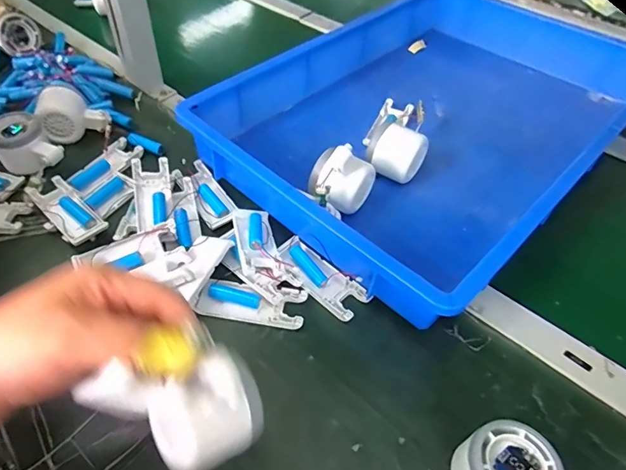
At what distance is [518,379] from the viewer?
381mm

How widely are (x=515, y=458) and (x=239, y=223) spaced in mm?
315

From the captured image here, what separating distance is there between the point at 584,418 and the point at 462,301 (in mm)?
147

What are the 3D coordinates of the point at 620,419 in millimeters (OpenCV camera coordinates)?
(252, 153, 368)

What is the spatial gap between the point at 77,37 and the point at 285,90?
39.4 centimetres

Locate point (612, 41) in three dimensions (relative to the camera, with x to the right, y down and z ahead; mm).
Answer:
(410, -264, 641)

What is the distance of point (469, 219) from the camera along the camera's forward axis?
489 millimetres

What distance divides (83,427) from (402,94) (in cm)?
56.7

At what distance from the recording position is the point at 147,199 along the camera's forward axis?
0.46 meters

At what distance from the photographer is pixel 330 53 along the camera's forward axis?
24.30 inches

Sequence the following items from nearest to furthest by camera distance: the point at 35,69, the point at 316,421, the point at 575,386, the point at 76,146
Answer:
1. the point at 316,421
2. the point at 575,386
3. the point at 76,146
4. the point at 35,69

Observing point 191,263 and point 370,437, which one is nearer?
point 370,437

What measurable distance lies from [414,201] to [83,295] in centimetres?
37.6

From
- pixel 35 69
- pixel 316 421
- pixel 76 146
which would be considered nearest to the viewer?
pixel 316 421

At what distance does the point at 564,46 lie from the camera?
2.206 ft

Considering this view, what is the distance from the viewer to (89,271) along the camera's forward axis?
22.1 cm

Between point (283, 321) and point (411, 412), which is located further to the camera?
point (283, 321)

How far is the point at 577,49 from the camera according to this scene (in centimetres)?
66.4

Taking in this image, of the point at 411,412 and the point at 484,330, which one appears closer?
the point at 411,412

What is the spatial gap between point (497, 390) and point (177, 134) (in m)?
0.47

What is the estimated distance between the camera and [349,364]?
37.8cm

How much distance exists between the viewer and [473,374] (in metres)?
0.38

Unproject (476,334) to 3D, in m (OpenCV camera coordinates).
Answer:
(0.150, 0.093, 0.407)
